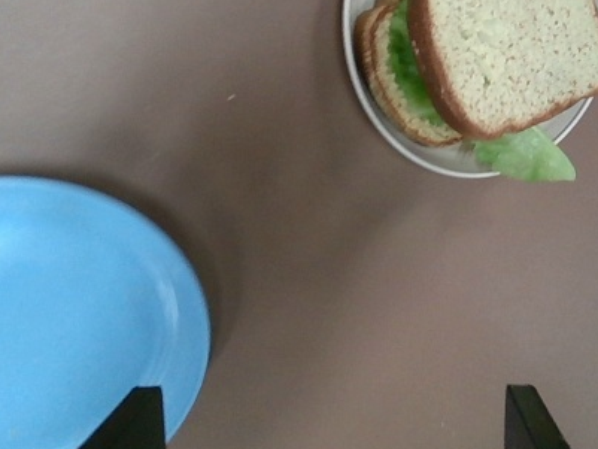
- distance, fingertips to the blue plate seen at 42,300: 23.0 cm
